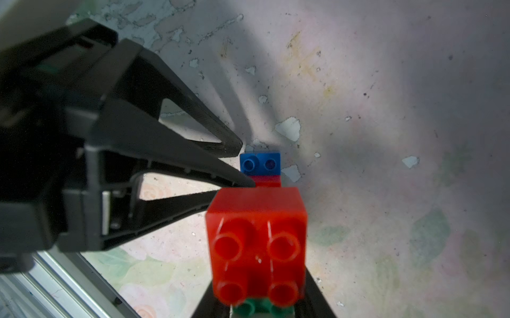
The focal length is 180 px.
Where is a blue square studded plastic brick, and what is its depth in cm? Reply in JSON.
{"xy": [259, 163], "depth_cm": 13.7}
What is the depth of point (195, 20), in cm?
14.6
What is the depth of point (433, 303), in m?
0.161
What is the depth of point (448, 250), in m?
0.152
